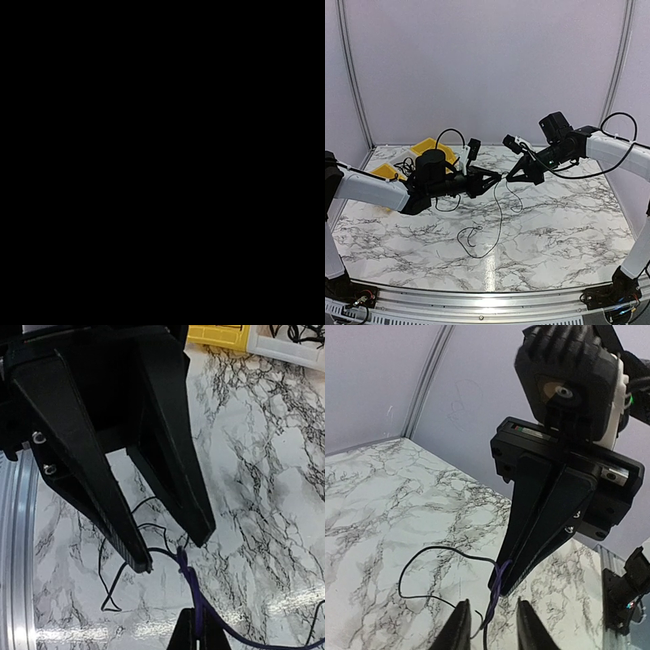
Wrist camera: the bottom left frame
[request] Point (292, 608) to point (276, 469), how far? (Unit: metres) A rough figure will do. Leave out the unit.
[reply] 0.15
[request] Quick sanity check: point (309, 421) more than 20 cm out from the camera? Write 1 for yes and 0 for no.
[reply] 1
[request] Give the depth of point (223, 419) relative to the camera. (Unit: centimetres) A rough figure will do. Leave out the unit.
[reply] 36
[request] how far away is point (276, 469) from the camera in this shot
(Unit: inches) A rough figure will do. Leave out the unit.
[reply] 12
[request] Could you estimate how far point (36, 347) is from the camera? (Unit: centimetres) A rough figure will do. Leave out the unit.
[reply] 9
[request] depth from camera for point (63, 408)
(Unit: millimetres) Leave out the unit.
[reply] 87
